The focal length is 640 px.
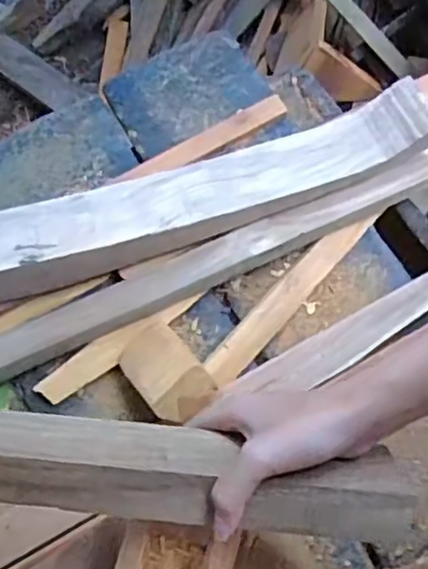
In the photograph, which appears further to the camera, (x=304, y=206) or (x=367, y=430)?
(x=304, y=206)

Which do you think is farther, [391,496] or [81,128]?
[81,128]

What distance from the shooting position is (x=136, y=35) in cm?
144.1

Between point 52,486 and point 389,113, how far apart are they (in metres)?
0.499

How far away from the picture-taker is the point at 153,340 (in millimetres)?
639

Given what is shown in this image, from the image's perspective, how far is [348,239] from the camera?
0.682m

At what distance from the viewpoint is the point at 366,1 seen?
4.105 ft

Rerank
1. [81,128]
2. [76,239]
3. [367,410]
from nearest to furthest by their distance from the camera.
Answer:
[367,410] → [76,239] → [81,128]

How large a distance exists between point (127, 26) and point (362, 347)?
42.95 inches

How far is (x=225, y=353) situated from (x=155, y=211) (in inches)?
6.41

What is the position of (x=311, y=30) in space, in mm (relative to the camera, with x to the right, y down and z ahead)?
(210, -548, 1350)

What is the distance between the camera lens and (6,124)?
1.481 meters

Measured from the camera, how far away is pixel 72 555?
1.576 ft

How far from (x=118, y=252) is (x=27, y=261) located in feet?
0.292

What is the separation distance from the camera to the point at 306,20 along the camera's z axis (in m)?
1.337

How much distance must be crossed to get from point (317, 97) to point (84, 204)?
1.085 feet

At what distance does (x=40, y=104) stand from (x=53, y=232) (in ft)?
3.099

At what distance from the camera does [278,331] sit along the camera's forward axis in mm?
673

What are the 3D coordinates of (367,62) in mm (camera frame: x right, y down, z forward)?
(312, -451, 1269)

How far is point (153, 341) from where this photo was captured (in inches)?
25.06

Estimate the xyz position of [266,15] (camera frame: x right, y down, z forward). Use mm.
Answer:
(118, -611, 1420)

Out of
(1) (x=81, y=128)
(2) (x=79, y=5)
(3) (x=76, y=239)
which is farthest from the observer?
(2) (x=79, y=5)

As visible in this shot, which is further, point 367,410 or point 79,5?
point 79,5
